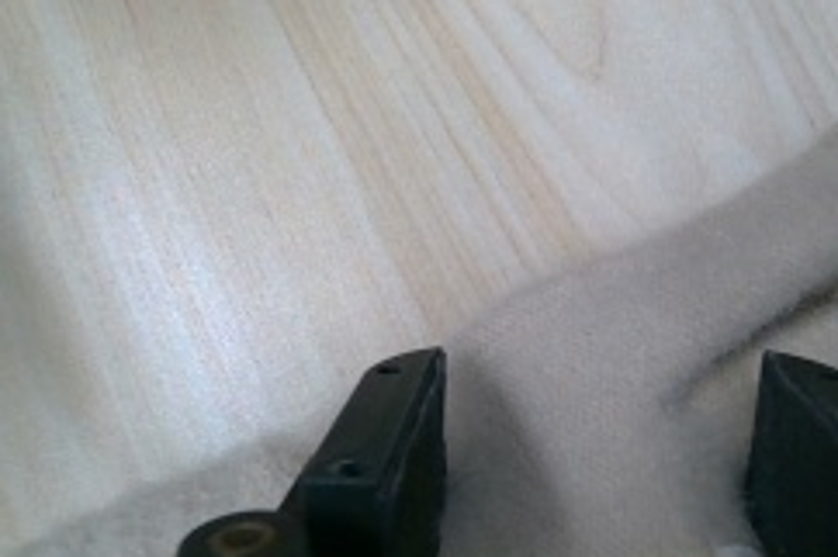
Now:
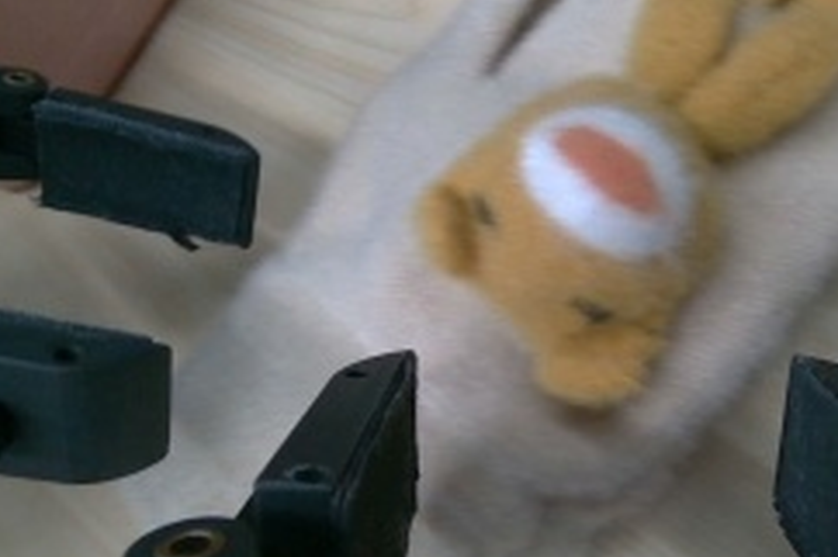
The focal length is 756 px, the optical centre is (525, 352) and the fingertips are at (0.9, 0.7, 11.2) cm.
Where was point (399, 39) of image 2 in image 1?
[568, 110]
